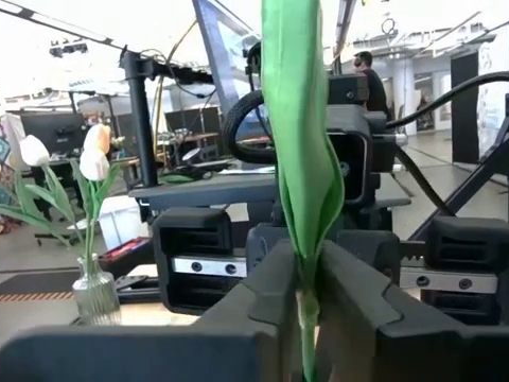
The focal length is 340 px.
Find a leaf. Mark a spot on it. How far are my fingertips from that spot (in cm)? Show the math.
Where the fingertips would meet: at (307, 254), depth ~ 11.0 cm
Leaf: at (64, 206), depth ~ 53.9 cm
Ahead = object depth - fingertip depth = 53.9 - 11.0 = 42.9 cm
Right of the fingertips ~ -34.5 cm
Down from the fingertips ~ 0.0 cm
Distance = sqrt(ahead**2 + right**2 + down**2) = sqrt(42.9**2 + (-34.5)**2 + 0.0**2) = 55.1 cm
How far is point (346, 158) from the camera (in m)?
0.178
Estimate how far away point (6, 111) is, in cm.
484.2
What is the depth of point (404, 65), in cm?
481.3
